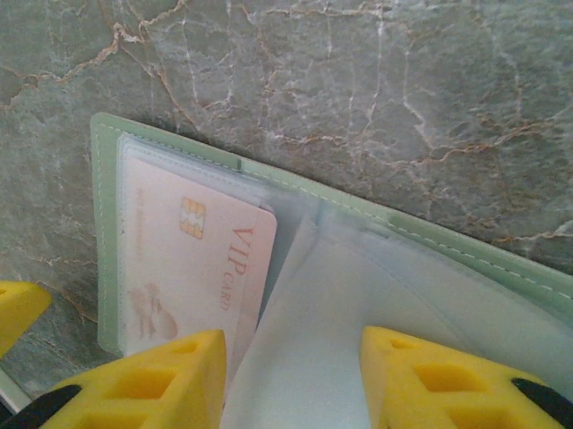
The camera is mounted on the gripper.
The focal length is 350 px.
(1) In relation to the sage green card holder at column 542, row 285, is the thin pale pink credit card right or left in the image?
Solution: left
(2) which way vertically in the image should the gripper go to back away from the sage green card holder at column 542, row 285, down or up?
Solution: down
